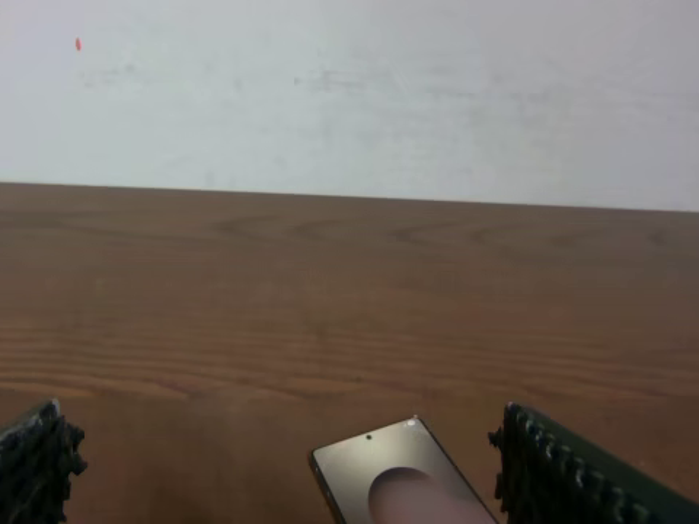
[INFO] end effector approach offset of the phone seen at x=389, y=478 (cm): 11.5
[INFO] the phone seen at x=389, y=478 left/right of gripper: right
